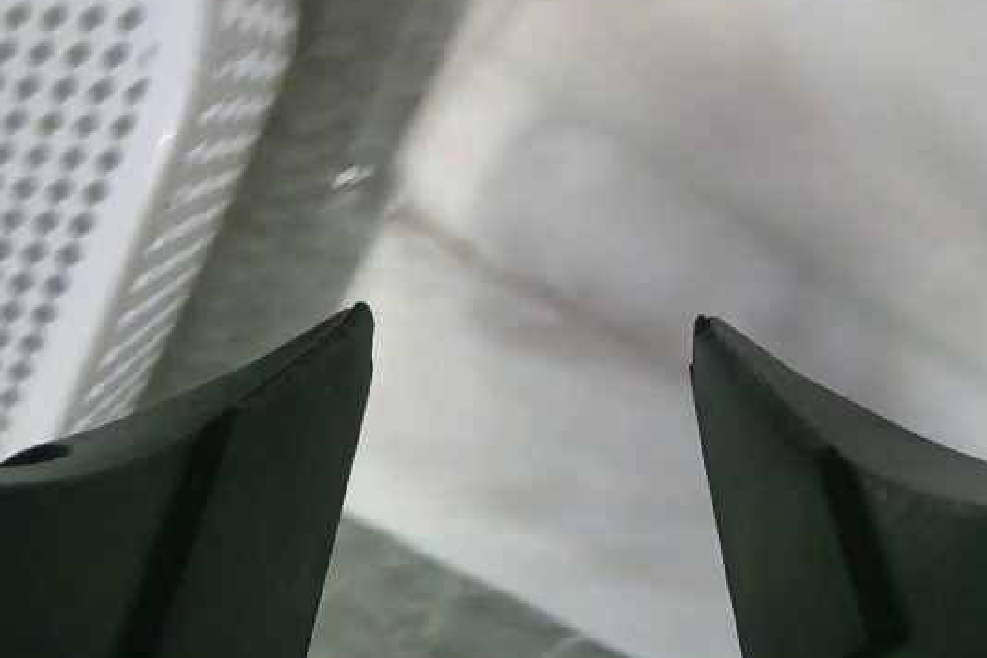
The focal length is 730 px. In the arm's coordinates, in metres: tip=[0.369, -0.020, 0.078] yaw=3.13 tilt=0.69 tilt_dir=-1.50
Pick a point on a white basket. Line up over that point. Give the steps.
White basket: pixel (132, 2)
Going straight down, the gripper lands at: (557, 260)
Offset right in the picture ≈ -0.125 m
Offset up in the picture ≈ 0.075 m
Picture right, in the arm's axes = (cos(yaw), sin(yaw)) = (cos(3.13), sin(3.13)) = (-1.000, 0.012)
Picture up, in the arm's axes = (-sin(yaw), cos(yaw)) = (-0.012, -1.000)
Move = offset right × picture right + offset up × picture up = -0.125 × (-1.000, 0.012) + 0.075 × (-0.012, -1.000) = (0.124, -0.076) m
Target = tip + move = (0.369, -0.020) + (0.124, -0.076) = (0.493, -0.096) m
Length of the move = √(0.124² + (-0.076)²) = 0.145 m
Lined up before the move (within 0.02 m)? 0.145 ≥ 0.02, so no
